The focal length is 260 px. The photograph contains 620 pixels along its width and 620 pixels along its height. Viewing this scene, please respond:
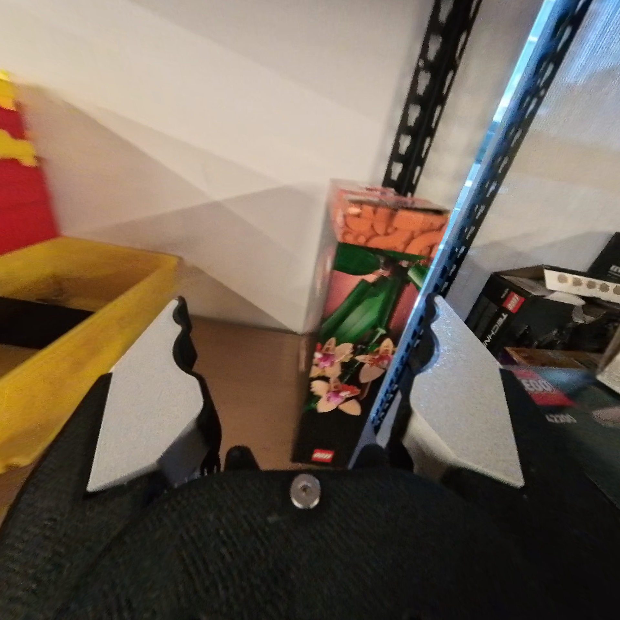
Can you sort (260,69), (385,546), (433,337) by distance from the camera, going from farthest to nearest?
(260,69) > (433,337) > (385,546)

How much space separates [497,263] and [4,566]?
52.3 cm

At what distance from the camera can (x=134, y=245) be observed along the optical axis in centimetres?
41.2

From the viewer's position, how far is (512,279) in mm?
320

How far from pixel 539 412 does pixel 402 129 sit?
13.94 inches

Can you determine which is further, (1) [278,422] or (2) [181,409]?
(1) [278,422]

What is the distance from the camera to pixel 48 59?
0.995 ft

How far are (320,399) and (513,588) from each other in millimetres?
189

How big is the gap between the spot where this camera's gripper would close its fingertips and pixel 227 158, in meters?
0.298

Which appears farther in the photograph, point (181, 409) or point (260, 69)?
point (260, 69)

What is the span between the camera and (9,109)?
300 millimetres

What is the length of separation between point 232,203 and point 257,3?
20.8 cm

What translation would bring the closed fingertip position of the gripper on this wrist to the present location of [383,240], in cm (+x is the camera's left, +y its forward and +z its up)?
(-4.5, 0.2, 2.8)

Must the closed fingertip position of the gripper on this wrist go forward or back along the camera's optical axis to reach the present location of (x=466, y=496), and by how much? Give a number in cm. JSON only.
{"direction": "back", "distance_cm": 10.0}

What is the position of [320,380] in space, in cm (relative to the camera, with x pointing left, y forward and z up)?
(-0.8, 21.3, -5.8)

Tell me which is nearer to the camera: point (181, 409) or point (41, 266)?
point (181, 409)

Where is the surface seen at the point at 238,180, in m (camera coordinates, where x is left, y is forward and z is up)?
(0.101, 0.366, 0.182)

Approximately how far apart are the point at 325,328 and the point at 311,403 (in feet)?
0.258

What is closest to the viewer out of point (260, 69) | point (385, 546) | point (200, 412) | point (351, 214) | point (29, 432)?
point (385, 546)

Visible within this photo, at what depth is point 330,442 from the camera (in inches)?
9.93

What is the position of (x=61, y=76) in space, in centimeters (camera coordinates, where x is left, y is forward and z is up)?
(29.7, 31.1, 27.9)

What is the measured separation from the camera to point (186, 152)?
34.9 cm

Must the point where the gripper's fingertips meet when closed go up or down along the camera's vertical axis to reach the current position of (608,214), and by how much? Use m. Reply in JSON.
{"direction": "up", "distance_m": 0.125}

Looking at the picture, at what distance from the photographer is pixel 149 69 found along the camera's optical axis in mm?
308

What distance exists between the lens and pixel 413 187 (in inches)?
13.07

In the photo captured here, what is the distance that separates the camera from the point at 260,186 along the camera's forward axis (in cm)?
36.8

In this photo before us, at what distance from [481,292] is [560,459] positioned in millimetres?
342
